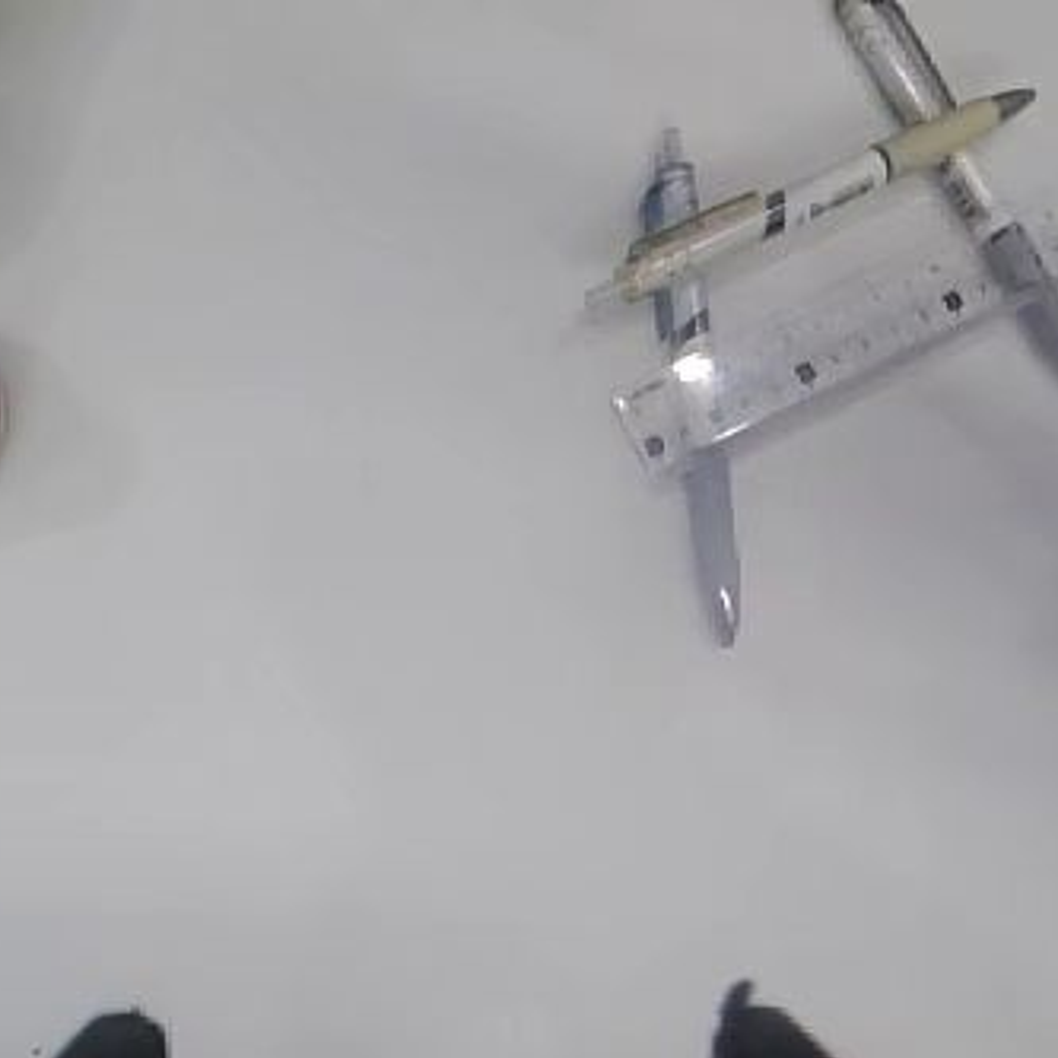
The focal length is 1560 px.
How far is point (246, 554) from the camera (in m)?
0.426
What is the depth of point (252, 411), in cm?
43.0
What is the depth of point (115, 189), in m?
0.433
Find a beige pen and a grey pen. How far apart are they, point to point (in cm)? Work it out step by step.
Beige pen: pixel (748, 220), depth ≈ 43.4 cm
Grey pen: pixel (903, 49), depth ≈ 45.9 cm
Offset across the image ≈ 7.6 cm
Depth offset = 45.9 - 43.4 = 2.5 cm
Straight-line distance = sqrt(offset across the image^2 + depth offset^2) = sqrt(7.6^2 + 2.5^2) = 8.0 cm
